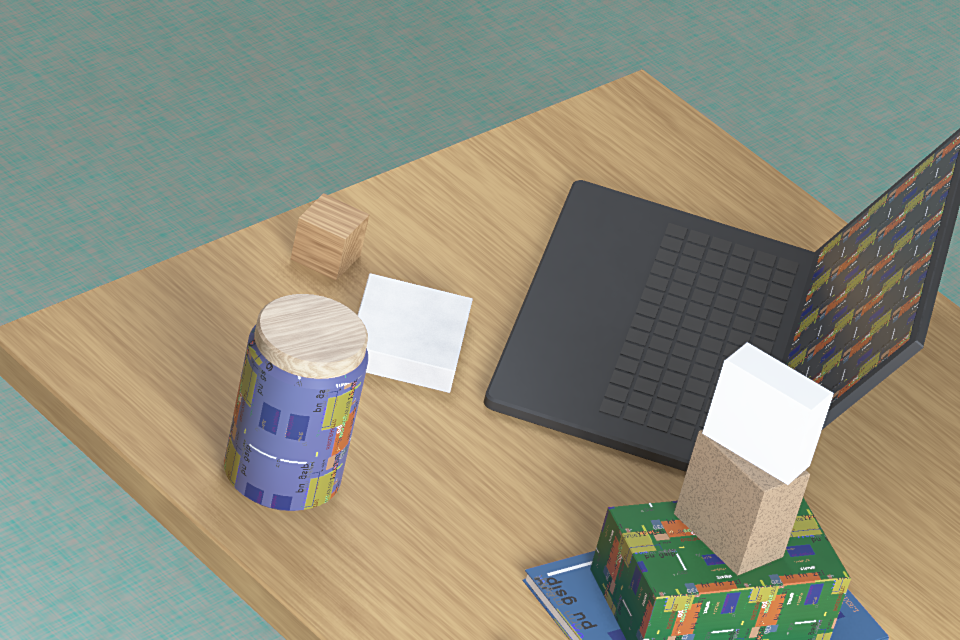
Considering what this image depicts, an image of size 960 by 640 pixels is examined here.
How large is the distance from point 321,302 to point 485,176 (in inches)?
17.02

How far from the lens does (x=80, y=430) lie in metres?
2.696

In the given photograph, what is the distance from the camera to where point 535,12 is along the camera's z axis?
4.355 meters

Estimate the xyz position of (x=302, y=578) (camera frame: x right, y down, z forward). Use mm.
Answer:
(-126, 183, 2601)

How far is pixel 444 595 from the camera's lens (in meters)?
2.616

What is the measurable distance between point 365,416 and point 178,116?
1355 mm

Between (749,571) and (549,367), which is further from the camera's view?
(549,367)

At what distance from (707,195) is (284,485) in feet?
1.930

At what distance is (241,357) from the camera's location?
2780 mm

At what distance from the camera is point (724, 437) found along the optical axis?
2558 millimetres

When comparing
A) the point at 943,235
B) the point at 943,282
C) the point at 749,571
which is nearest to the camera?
the point at 749,571

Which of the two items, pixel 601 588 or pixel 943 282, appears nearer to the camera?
pixel 601 588

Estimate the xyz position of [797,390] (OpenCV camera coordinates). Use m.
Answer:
(0.218, 0.048, 2.516)

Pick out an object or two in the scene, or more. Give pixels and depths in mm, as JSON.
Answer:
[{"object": "box", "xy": [703, 592], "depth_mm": 2562}, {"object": "laptop", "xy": [706, 291], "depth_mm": 2939}]

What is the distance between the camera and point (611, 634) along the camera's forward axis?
2603 mm

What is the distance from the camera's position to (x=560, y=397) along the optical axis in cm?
279.7

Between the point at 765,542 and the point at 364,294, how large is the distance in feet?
1.392

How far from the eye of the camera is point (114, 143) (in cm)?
399.1
